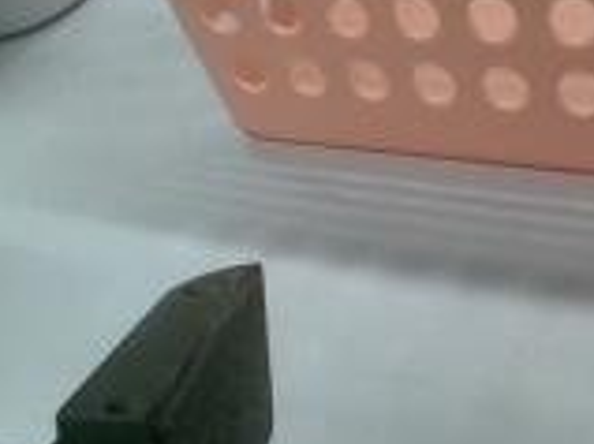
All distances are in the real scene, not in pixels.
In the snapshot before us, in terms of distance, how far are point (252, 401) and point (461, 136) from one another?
0.093m

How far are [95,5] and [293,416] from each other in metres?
0.191

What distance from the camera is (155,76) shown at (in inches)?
9.59

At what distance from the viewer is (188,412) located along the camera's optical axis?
0.245ft

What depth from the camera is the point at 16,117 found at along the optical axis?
0.818 ft

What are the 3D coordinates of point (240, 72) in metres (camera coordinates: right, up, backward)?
(-0.011, 0.033, -0.188)

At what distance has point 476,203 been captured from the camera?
0.546 ft

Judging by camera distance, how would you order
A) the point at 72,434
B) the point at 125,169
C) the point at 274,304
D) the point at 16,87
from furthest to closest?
the point at 16,87
the point at 125,169
the point at 274,304
the point at 72,434

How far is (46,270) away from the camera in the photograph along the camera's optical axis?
0.639 feet

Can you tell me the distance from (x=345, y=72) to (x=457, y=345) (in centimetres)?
6.3

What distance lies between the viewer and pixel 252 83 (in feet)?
0.623

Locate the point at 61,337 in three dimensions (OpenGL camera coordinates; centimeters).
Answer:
(-4.7, -2.4, -17.7)

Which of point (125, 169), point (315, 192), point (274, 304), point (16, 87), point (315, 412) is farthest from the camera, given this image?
point (16, 87)

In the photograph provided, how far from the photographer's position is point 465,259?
0.513 ft

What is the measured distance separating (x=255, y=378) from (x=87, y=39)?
0.200 metres

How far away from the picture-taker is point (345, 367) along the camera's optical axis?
147mm

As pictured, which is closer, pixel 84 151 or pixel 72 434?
pixel 72 434

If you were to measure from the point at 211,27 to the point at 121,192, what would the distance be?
50mm

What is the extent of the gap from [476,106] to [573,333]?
51 millimetres

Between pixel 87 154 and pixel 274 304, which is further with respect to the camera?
pixel 87 154

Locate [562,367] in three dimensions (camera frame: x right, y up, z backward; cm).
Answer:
(4.5, -2.5, -13.1)

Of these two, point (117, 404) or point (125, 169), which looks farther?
point (125, 169)

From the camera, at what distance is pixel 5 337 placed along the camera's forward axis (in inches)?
7.18
